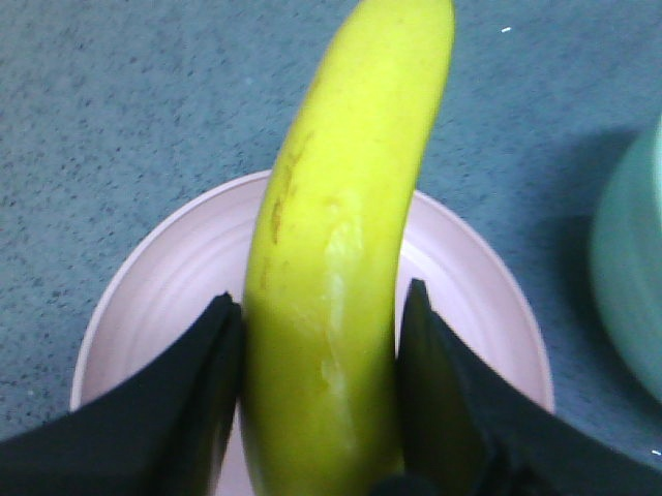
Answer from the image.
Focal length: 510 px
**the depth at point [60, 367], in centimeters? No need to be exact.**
Approximately 21 cm

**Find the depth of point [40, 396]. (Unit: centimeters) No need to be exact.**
Approximately 21 cm

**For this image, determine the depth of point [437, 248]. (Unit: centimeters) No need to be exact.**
Approximately 26 cm

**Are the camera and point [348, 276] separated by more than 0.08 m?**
Yep

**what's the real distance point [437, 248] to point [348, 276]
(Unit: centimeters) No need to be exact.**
Approximately 16 cm

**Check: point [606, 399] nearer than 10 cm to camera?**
Nope

